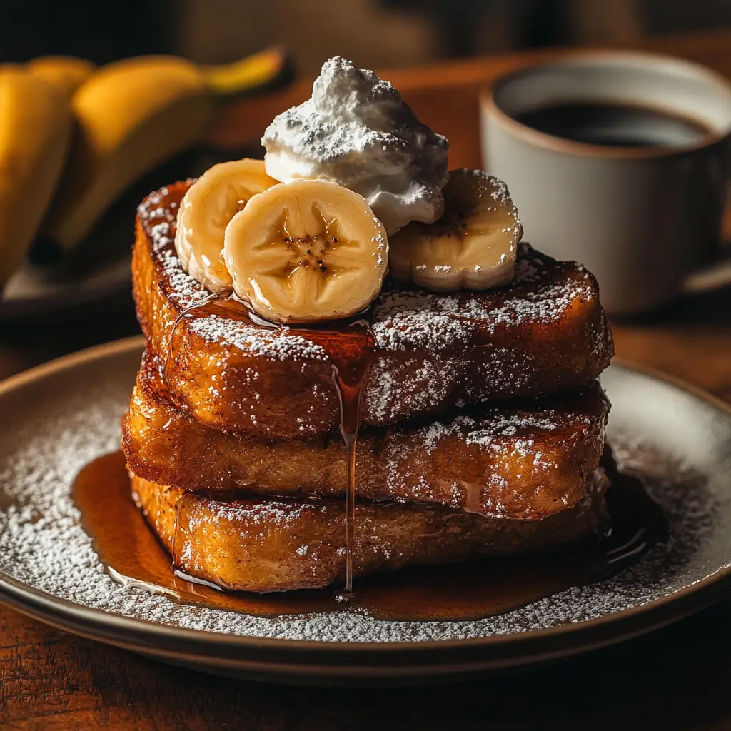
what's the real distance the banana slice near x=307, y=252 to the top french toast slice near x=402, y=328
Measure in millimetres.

26mm

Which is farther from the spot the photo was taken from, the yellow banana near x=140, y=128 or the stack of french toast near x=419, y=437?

the yellow banana

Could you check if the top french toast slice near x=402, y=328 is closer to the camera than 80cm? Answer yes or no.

yes

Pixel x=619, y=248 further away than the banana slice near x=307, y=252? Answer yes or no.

yes

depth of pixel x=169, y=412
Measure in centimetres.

36.2cm

